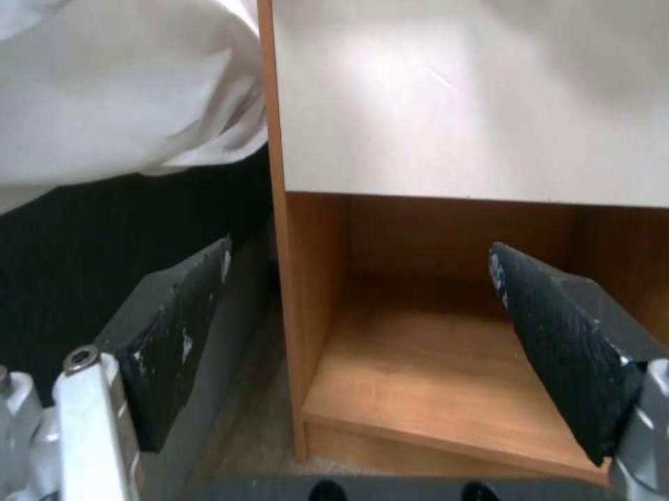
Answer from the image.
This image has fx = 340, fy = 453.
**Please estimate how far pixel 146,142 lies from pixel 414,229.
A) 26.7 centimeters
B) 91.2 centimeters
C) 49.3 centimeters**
C) 49.3 centimeters

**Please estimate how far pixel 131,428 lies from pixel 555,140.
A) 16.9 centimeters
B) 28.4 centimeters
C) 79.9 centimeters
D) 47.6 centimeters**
B) 28.4 centimeters

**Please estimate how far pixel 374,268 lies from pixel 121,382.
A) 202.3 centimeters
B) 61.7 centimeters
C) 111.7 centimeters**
B) 61.7 centimeters

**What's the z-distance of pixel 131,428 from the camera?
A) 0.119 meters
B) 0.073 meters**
B) 0.073 meters

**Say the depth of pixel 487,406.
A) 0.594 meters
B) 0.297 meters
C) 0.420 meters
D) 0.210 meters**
C) 0.420 meters

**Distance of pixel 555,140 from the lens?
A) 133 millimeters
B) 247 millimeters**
B) 247 millimeters

